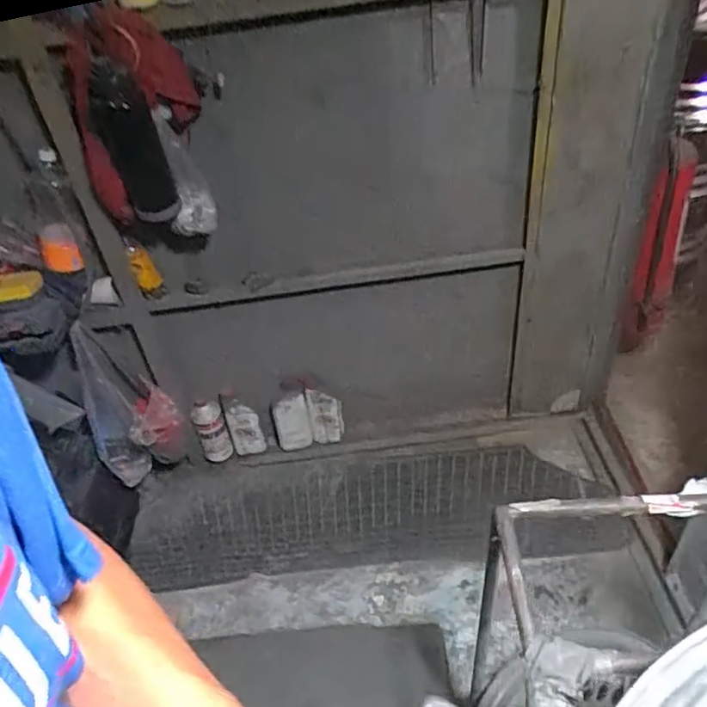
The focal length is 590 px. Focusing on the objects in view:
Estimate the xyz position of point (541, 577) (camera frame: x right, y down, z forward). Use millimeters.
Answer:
(434, 518, 1373)

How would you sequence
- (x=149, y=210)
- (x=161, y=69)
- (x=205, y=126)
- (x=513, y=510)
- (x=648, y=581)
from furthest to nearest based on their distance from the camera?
(x=648, y=581) > (x=205, y=126) > (x=149, y=210) > (x=161, y=69) > (x=513, y=510)

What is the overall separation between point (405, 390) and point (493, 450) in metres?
0.30

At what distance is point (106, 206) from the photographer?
3.814ft

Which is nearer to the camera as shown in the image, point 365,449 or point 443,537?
point 443,537

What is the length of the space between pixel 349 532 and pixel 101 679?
116.5 cm

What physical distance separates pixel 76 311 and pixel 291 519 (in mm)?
728

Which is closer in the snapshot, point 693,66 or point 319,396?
point 319,396

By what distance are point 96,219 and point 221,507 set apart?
30.98 inches

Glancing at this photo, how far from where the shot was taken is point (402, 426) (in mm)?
1675

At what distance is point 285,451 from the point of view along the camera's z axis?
1.66m

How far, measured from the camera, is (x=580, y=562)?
1.38 metres

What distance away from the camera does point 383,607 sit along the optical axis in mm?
1345

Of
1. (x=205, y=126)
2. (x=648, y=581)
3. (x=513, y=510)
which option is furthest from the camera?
(x=648, y=581)

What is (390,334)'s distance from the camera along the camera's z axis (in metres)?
1.56

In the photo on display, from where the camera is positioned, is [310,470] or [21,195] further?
[310,470]

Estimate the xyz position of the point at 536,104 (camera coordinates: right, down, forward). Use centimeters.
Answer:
(36.8, -50.2, 119.7)

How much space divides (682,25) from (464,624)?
48.97 inches

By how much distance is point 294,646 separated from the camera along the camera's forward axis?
1.32m

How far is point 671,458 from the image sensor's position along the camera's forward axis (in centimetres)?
161.0

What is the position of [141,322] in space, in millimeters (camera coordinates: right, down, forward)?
(-487, -72, 1364)

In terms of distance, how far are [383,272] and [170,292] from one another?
1.628 feet

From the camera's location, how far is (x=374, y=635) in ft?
4.29
